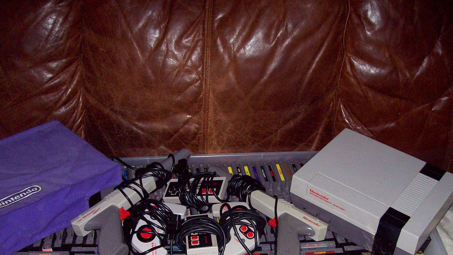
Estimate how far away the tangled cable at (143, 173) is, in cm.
109.0
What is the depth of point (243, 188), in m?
1.075
